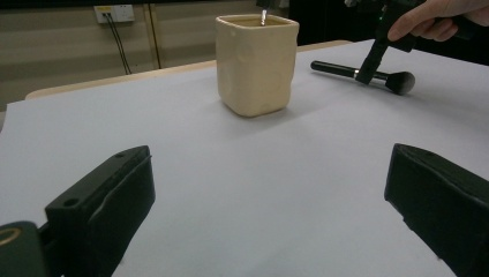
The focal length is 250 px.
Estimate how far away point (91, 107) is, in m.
0.339
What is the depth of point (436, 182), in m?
0.070
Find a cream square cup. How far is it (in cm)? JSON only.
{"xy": [255, 47], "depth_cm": 26.5}
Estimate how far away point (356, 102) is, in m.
0.366
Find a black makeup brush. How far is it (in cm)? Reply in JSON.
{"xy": [399, 81], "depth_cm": 36.9}
